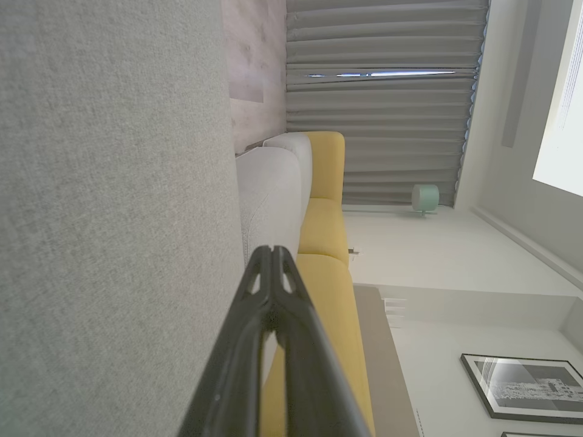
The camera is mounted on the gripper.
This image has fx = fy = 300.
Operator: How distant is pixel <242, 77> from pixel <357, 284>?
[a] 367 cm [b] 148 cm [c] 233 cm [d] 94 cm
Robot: [b]
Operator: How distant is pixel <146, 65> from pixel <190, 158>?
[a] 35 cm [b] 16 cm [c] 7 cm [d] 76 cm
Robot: [c]
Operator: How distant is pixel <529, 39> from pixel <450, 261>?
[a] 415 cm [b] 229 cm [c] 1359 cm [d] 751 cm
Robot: [b]
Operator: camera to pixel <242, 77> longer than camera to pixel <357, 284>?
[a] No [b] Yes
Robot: [a]
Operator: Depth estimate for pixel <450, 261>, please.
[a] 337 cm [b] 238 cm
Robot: [b]
